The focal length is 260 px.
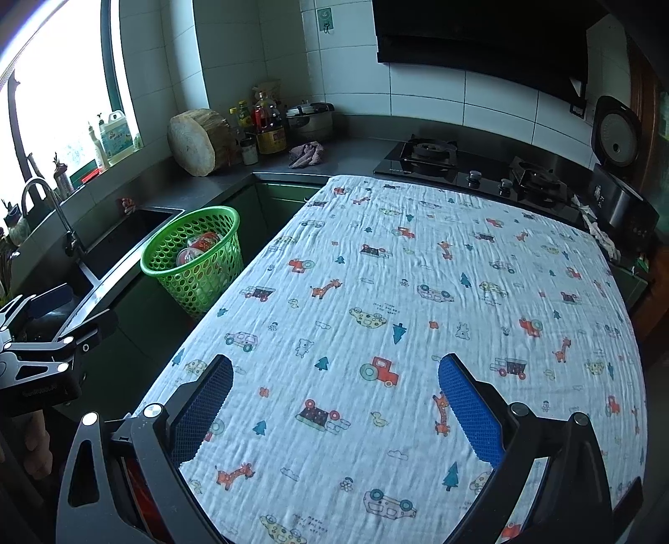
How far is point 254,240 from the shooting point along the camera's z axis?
979 mm

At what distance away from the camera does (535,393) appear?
0.738 ft

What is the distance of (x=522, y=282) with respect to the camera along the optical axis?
0.352 meters

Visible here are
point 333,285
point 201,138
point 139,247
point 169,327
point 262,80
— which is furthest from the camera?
point 262,80

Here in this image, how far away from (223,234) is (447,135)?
977 mm

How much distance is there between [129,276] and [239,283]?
0.394 metres

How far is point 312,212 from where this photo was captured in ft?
1.824

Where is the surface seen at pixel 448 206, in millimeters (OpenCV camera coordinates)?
(269, -184, 540)

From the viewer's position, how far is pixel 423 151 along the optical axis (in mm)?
768

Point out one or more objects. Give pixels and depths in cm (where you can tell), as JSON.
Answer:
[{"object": "patterned tablecloth", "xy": [417, 301], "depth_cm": 35.1}, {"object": "green perforated basket", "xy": [218, 267], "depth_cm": 51.3}, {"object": "gas hob", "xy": [473, 167]}, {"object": "red paper cup", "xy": [194, 252], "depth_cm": 47.6}]

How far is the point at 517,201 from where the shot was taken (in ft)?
1.910

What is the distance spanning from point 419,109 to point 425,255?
34.69 inches

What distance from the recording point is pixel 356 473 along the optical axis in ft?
0.671

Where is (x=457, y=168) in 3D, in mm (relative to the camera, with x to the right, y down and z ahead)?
(426, -399, 748)

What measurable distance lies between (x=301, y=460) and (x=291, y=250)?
347 millimetres

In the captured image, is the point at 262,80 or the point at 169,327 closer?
the point at 169,327

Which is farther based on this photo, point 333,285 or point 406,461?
point 333,285

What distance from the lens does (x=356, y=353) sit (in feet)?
1.001
